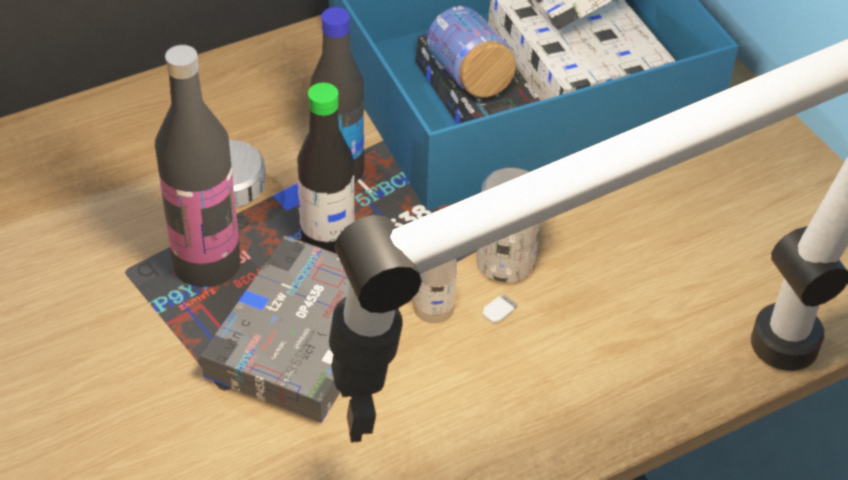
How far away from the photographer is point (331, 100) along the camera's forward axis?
4.952 ft

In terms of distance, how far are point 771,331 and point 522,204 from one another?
460 mm

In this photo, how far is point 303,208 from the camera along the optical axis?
161.6 cm

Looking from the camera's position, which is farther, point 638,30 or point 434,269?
point 638,30

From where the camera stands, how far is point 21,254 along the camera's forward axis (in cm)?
166.6

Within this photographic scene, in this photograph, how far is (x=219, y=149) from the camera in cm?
151.3

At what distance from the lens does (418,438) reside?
4.962ft

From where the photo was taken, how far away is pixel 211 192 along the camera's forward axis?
1.538 metres

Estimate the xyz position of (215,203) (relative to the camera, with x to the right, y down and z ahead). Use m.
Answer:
(-0.217, -0.038, 1.552)

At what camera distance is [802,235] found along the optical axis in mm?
1501

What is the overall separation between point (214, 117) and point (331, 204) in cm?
16.5

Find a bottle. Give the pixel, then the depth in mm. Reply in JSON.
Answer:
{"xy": [324, 173], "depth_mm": 1562}

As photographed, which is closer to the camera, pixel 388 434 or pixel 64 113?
pixel 388 434

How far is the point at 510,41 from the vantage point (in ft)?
6.141

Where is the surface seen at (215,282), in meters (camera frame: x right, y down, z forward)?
(-0.229, 0.047, 1.638)

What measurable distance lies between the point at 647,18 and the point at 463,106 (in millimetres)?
314

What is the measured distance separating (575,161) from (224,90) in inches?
28.62

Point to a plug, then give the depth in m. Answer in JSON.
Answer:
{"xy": [499, 309], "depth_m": 1.620}

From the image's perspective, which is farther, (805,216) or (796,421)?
(796,421)
